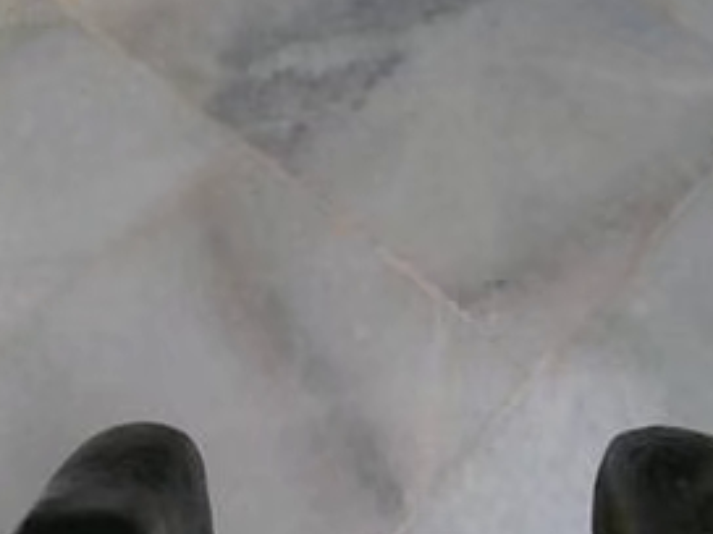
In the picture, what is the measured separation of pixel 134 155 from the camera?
716 millimetres

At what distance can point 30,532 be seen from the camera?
2.73 inches

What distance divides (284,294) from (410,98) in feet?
0.52

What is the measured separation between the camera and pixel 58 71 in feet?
2.41

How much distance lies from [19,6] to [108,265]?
0.667ft

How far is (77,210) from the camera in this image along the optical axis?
2.307ft

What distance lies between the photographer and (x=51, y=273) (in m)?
0.69

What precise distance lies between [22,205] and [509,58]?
34.1 cm

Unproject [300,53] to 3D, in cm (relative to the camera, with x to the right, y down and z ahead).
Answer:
(-4.0, -14.3, 74.2)

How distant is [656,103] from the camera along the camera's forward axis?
2.415ft

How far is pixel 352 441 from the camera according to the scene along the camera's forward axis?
661mm

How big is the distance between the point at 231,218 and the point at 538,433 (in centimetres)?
24.1

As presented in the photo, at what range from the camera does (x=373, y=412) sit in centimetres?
66.7

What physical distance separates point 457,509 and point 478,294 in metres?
0.14

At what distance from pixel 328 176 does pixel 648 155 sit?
208 mm

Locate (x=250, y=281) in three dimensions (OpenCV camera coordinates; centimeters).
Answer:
(-7.0, 1.1, 69.1)

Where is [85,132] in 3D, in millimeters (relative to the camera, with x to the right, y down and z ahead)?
(-185, -90, 721)

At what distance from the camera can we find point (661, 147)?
72.6 cm
